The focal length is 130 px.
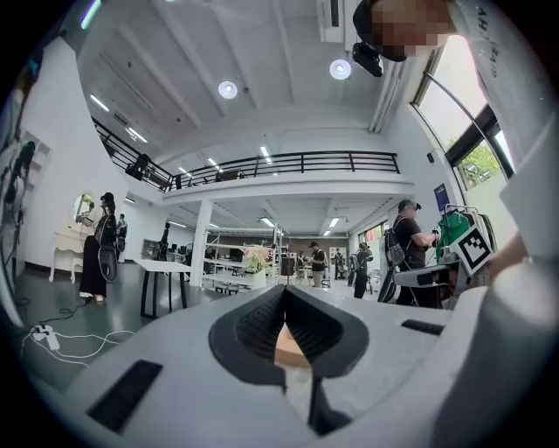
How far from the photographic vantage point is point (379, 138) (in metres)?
3.105

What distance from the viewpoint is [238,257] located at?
7.314 metres

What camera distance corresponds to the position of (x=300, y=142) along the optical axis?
3.622m

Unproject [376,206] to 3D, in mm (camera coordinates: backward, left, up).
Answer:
(-3709, -3015, 488)

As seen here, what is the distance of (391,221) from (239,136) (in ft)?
18.605

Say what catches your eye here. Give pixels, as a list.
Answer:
- container (286,347)

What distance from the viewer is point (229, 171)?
12.082 feet

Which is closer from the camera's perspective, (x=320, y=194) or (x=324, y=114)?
(x=320, y=194)

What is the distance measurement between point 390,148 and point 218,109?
6.080 meters

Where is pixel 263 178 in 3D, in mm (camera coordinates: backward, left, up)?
(-2964, 434, 983)

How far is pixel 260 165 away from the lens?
3.745 metres

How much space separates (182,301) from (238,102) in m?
5.881

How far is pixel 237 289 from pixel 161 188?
4.821 metres

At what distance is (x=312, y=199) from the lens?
3582 millimetres

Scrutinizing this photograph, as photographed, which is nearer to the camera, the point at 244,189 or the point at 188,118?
the point at 244,189

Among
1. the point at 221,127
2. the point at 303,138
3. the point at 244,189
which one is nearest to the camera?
the point at 244,189

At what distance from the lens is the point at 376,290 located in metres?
3.237

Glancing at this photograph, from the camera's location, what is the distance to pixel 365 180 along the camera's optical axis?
8.207ft
